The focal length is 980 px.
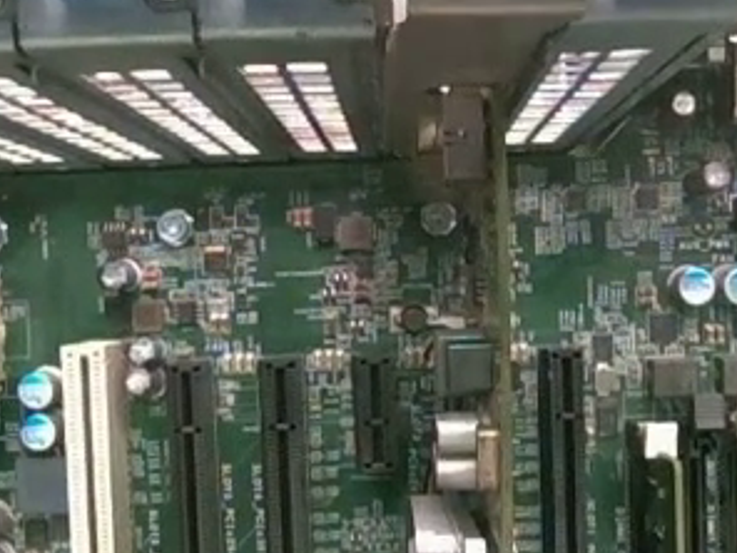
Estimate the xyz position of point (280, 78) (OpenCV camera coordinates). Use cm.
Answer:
(-1.2, -2.7, 13.4)

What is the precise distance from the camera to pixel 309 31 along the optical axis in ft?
0.369

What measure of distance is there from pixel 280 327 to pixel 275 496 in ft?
0.124

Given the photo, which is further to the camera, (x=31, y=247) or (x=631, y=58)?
(x=31, y=247)

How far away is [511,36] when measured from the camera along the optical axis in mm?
120

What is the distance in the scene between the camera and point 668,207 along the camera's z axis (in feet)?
0.712

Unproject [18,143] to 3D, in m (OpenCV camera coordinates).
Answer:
(-0.063, -0.024, 0.179)

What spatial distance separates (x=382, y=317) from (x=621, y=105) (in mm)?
76

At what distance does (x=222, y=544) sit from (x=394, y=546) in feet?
0.127

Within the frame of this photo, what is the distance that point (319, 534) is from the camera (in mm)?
219

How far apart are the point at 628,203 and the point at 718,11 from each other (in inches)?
4.32

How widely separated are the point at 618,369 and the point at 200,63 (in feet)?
0.426

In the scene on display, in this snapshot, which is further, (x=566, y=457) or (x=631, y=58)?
(x=566, y=457)

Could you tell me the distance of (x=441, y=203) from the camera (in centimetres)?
21.8

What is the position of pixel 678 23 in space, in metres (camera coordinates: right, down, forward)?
(0.036, -0.029, 0.113)

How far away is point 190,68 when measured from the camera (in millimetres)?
125

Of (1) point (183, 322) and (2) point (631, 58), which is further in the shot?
(1) point (183, 322)

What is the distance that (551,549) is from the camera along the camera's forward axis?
0.215 metres

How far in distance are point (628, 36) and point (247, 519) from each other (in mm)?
144

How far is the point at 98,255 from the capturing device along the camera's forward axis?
0.730 ft

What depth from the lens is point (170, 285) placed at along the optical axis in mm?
222
